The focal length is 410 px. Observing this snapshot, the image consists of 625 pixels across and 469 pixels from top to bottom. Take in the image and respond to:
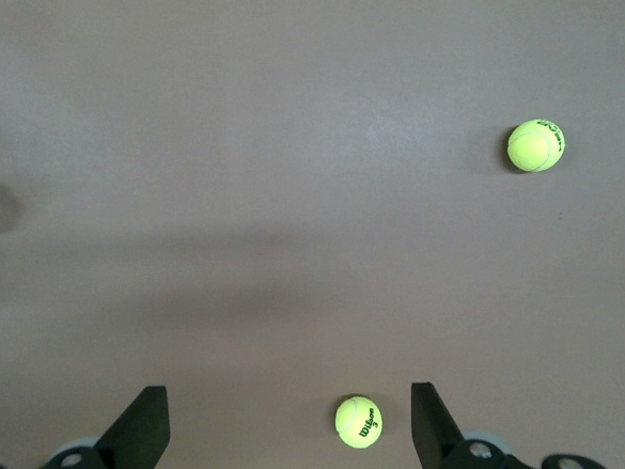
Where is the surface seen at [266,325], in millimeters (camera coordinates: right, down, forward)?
(-67, 133, 606)

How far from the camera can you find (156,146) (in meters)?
0.57

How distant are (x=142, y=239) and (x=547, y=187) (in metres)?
0.58

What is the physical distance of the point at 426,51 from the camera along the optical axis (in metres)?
0.55

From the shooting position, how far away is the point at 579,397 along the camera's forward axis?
616mm

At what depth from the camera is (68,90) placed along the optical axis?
56.1 centimetres

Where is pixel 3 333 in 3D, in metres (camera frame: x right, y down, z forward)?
(-0.459, 0.148, 0.612)

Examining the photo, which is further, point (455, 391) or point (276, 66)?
point (455, 391)

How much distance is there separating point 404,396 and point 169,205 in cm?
44.6

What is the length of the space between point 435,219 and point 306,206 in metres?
0.18

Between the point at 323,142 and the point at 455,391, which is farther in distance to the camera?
the point at 455,391

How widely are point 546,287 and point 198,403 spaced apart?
0.55 metres

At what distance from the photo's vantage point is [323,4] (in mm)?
542

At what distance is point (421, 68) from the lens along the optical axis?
1.810 ft

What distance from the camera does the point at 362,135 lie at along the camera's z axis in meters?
0.56

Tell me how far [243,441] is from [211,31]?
0.60 meters

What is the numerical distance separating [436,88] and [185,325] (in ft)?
1.60

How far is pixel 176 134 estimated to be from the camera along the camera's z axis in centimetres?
56.8

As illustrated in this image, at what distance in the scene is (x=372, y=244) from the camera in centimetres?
58.7

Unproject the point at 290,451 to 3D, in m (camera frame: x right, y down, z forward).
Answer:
(-0.035, 0.337, 0.635)
